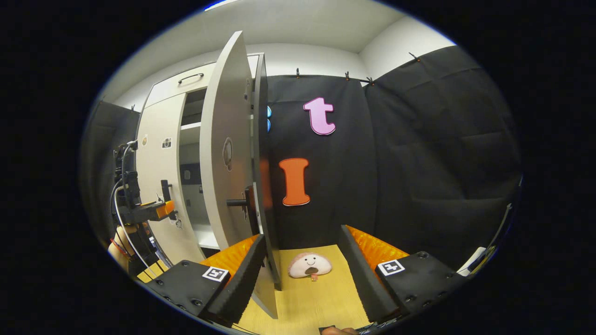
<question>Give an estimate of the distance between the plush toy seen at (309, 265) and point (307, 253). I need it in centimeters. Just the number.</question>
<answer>3.4</answer>
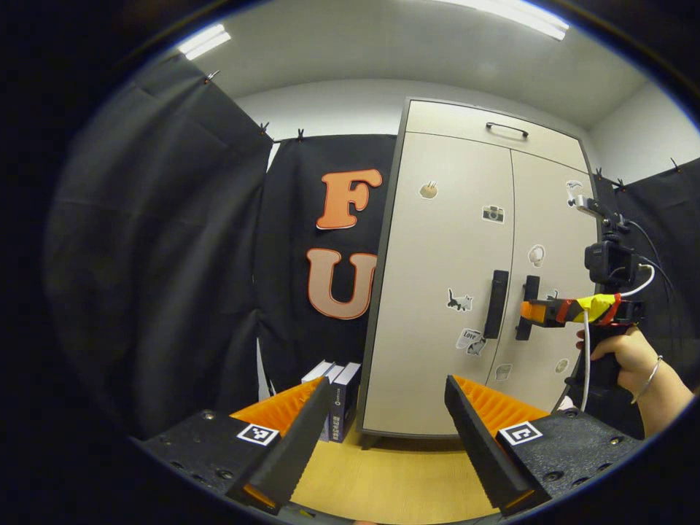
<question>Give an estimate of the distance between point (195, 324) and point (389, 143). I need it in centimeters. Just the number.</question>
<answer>117.4</answer>
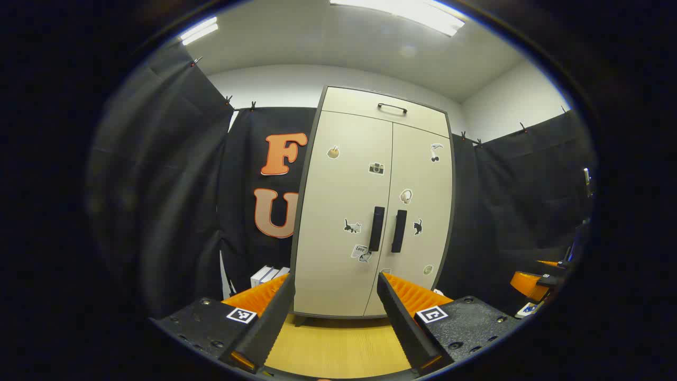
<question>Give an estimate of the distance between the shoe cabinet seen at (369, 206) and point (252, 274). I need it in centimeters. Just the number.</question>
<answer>100.2</answer>
